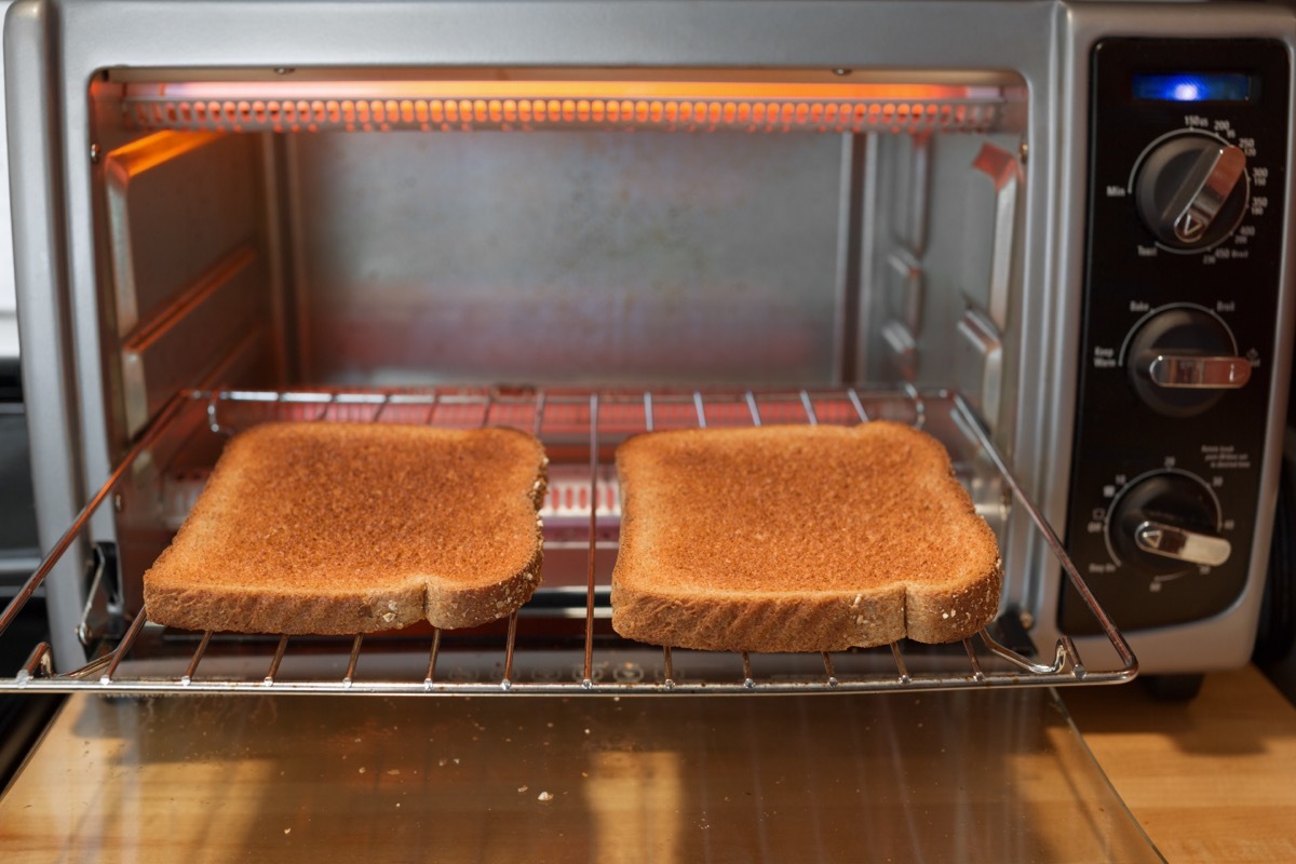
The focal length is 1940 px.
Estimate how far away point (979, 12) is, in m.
0.582
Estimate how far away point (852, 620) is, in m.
0.543
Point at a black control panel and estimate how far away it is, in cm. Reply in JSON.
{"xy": [1178, 324], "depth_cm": 58.7}
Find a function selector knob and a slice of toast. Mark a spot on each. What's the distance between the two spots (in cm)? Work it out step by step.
Function selector knob: at (1166, 525), depth ≈ 59.8 cm
Slice of toast: at (358, 531), depth ≈ 59.0 cm
Difference across the image ≈ 24.8 cm
Depth difference = 59.8 - 59.0 = 0.8 cm
Total distance = √(difference across the image² + depth difference²) = √(24.8² + 0.8²) = 24.8 cm
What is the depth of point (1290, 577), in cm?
66.8
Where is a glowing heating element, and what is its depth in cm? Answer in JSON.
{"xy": [564, 106], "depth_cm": 59.0}
